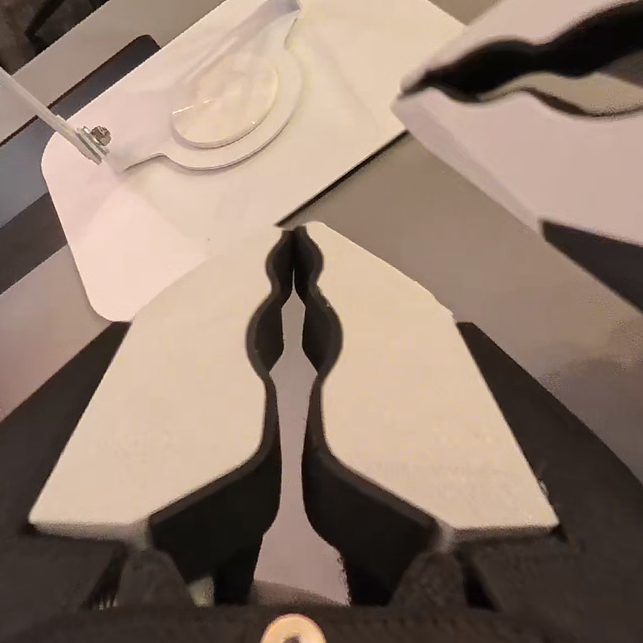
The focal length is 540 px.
- Pixel (x=143, y=57) is how far from the camera?
- About 331 millimeters.
- Tell me the distance from the viewpoint to pixel (x=21, y=325).
- About 279 millimeters.
- I'd like to know which is nearer the camera: pixel (x=465, y=6) or pixel (x=14, y=619).
- Pixel (x=14, y=619).
- I need to know which is nearer the camera, pixel (x=376, y=456) or pixel (x=259, y=50).
- Pixel (x=376, y=456).
- Estimate the camera's range to pixel (x=26, y=596).
- About 58 millimeters.
- How far from pixel (x=21, y=325) is pixel (x=143, y=57)?
- About 186 millimeters.
